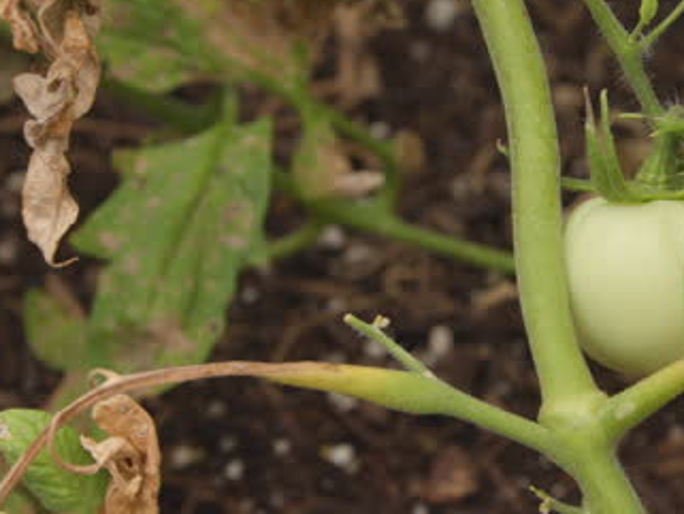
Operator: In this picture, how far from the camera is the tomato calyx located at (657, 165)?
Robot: Approximately 22.7 in.
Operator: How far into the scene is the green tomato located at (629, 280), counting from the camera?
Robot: Approximately 22.3 in.
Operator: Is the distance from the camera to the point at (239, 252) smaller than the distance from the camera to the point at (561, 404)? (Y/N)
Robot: N.
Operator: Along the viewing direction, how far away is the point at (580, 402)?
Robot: Approximately 21.6 in.
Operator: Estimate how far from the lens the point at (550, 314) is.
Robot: Approximately 22.0 in.
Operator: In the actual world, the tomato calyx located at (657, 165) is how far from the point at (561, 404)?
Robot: Approximately 2.7 in.
